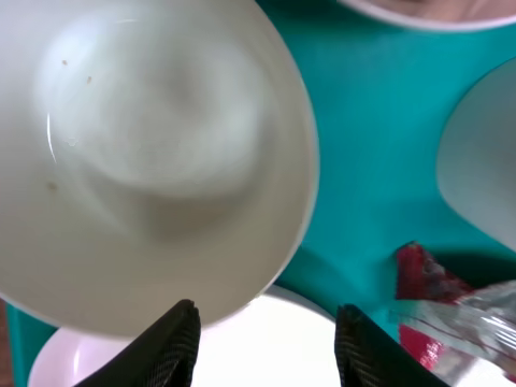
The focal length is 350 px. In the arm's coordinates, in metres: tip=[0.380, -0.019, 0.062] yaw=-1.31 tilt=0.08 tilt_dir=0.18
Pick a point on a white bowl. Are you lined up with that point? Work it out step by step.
White bowl: pixel (120, 144)
Spot straight below the gripper: (265, 256)
Error right in the picture ≈ -0.057 m
Error up in the picture ≈ 0.033 m
Picture right, in the arm's axes = (cos(yaw), sin(yaw)) = (cos(-1.31), sin(-1.31)) = (0.258, -0.966)
Picture up, in the arm's axes = (-sin(yaw), cos(yaw)) = (0.966, 0.258)
Move = error right × picture right + error up × picture up = -0.057 × (0.258, -0.966) + 0.033 × (0.966, 0.258) = (0.017, 0.064) m
New position = tip + move = (0.380, -0.019) + (0.017, 0.064) = (0.397, 0.045) m
Distance to move = √(0.017² + 0.064²) = 0.066 m
Lined up (within 0.02 m)? 0.066 ≥ 0.02, so no
